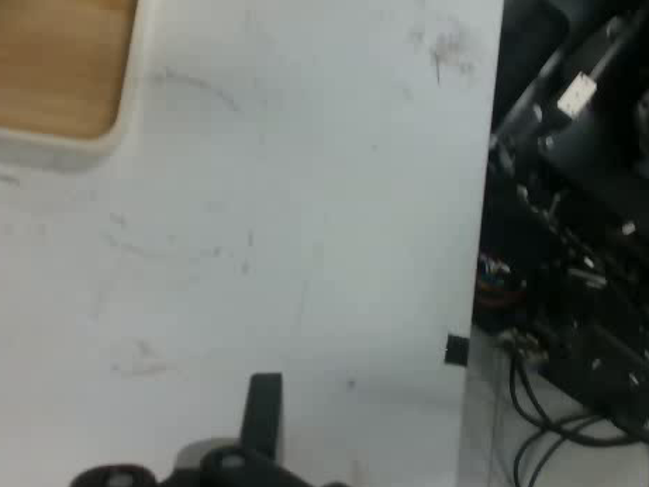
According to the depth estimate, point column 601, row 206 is 81.4cm from the camera.
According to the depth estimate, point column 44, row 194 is 48.7cm from the camera.
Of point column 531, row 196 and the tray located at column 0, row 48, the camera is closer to the tray located at column 0, row 48.
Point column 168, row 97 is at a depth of 50.3cm.
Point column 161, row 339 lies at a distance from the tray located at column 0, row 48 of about 18.7cm.
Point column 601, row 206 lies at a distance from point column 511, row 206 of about 8.4cm.
